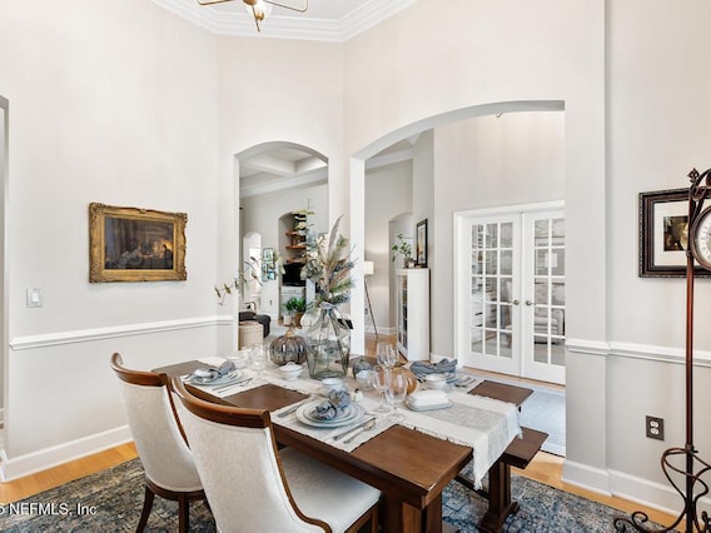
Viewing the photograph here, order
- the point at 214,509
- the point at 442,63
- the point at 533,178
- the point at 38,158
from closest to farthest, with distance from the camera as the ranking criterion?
1. the point at 214,509
2. the point at 38,158
3. the point at 442,63
4. the point at 533,178

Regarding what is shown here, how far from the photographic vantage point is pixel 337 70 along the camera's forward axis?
383 cm

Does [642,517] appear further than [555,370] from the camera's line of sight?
No

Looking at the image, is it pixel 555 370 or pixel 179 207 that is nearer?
pixel 179 207

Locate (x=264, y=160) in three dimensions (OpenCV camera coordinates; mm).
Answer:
(-1810, -2109, 7643)

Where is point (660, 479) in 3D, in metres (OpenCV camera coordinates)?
(1.76, 1.23, 2.20)

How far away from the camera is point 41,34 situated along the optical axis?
2.60 m

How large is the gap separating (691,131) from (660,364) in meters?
1.32

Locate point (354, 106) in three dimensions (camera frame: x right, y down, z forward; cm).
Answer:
(-1, -156, 375)

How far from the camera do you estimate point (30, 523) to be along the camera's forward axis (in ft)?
6.81

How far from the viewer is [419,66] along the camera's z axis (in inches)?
126

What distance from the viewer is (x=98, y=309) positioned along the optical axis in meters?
2.89

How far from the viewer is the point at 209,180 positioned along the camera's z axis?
3.54 meters

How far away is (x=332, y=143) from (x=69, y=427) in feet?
10.4

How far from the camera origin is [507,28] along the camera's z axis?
8.88 ft

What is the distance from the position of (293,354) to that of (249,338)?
215cm

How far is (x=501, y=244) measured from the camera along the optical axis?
4.92 m

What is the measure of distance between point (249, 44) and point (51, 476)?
381 centimetres

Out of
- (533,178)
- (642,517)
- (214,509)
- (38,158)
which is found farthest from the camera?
(533,178)

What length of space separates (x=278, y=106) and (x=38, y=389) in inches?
117

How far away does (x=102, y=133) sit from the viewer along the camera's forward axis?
2.89 metres

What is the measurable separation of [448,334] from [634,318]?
9.83 ft

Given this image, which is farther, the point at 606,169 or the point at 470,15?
the point at 470,15
